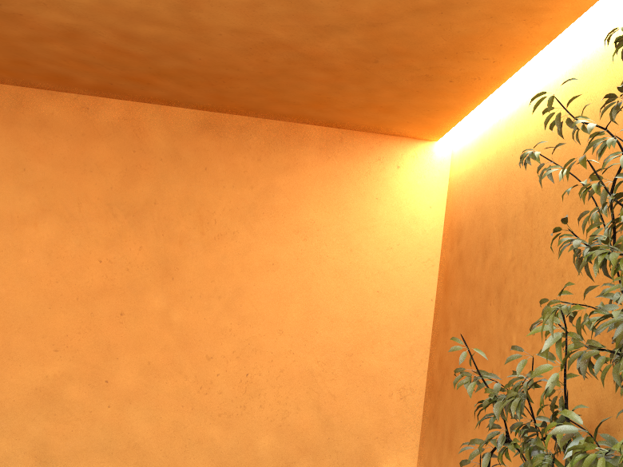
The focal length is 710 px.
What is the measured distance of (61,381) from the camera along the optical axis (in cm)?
530

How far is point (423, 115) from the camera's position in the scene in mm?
4994

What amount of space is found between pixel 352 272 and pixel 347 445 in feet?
4.39

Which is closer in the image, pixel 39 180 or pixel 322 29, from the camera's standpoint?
pixel 322 29

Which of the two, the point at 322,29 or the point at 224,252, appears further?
the point at 224,252

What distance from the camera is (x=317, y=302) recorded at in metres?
5.50

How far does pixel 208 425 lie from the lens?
17.6 ft

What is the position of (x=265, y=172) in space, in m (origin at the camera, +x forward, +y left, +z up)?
(5.56, 0.36, 0.47)

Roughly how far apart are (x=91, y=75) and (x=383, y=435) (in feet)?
11.3

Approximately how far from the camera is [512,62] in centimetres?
382

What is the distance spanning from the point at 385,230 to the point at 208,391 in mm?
1856

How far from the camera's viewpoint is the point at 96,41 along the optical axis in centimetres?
423

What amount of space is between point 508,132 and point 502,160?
17 cm

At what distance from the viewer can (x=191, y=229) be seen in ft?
18.0

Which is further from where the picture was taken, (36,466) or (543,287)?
(36,466)

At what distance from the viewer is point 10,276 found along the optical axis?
5.34m

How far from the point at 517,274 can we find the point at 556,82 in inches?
39.9

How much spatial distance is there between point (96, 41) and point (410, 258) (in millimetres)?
2808

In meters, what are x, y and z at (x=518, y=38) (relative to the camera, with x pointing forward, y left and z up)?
(3.50, -1.00, 0.94)

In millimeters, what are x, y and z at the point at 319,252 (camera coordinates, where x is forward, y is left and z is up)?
(5533, -58, -151)

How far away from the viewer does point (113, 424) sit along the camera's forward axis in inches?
209
